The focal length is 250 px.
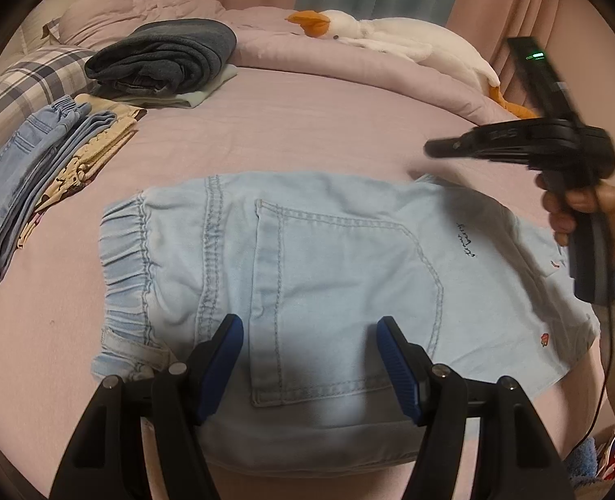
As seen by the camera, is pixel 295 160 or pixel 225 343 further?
pixel 295 160

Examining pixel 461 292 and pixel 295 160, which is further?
pixel 295 160

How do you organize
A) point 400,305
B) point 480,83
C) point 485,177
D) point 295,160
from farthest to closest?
point 480,83 → point 485,177 → point 295,160 → point 400,305

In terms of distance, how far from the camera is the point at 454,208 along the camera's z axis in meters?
0.201

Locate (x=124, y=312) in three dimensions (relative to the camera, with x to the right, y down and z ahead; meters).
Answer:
(-0.087, 0.029, 0.091)

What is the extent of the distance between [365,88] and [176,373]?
20.25 inches

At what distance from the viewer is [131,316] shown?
0.301 ft

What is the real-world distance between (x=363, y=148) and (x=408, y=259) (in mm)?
148

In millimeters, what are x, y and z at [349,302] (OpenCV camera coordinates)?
(22, 28, 129)

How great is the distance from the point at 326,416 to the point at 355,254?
0.091m

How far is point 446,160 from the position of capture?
0.279m

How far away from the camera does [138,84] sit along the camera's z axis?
0.703 feet

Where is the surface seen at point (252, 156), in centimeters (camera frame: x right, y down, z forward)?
(-4.8, -8.1, 20.3)

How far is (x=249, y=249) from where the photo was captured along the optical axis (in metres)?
0.126

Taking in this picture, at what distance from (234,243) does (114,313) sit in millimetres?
73

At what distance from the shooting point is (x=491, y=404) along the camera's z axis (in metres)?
0.054

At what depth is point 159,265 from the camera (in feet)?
0.345

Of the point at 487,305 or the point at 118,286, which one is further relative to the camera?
the point at 487,305

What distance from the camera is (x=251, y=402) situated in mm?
92

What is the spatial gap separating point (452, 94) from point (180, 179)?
583 mm

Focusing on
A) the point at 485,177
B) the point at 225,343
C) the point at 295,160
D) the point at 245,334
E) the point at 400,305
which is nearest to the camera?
the point at 225,343

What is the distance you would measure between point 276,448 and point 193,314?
7.2 cm

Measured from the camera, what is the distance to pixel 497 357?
0.121 metres
